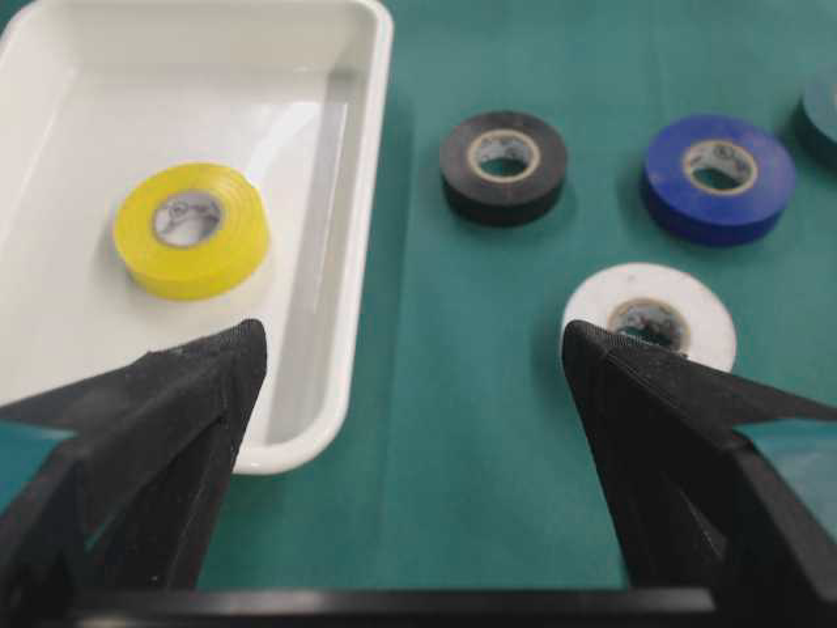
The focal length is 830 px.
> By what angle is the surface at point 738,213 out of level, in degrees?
1 deg
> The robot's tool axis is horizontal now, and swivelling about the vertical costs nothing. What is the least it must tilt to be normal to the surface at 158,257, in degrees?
88 deg
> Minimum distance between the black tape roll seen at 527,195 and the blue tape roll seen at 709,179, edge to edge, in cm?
4 cm
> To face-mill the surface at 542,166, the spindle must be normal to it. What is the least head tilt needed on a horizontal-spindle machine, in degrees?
89 deg
